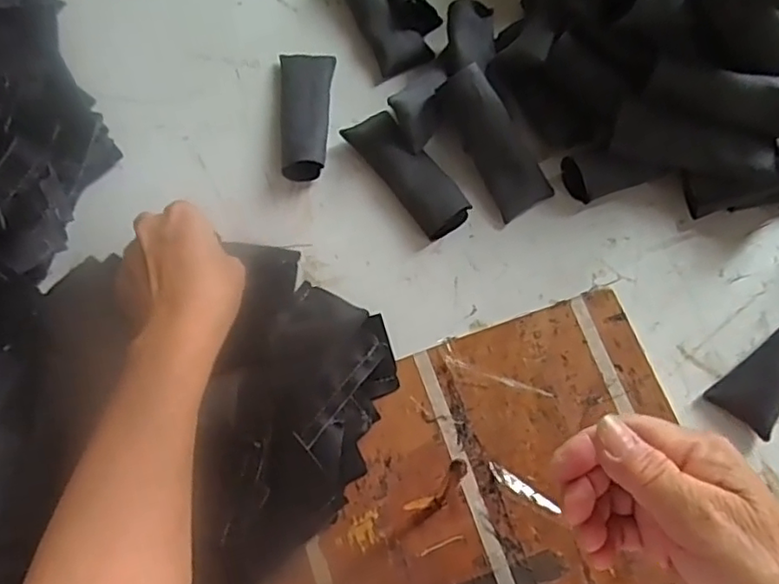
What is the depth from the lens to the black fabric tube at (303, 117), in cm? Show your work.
Opposite edges: (307, 55), (307, 181)
Real span across the line of sight ≈ 9.3 cm
Span in the image = 181 − 55 = 126 px
Focal length ≈ 630 px
Distance = focal length × real span ÷ span in the image = 630 × 9.3 ÷ 126 = 46.5 cm
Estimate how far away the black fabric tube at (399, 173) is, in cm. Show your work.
Opposite edges: (365, 120), (457, 227)
Real span across the line of sight ≈ 10.0 cm
Span in the image = √((457 − 365)² + (227 − 120)²) = 141 px
Distance = focal length × real span ÷ span in the image = 630 × 10.0 ÷ 141 = 44.7 cm
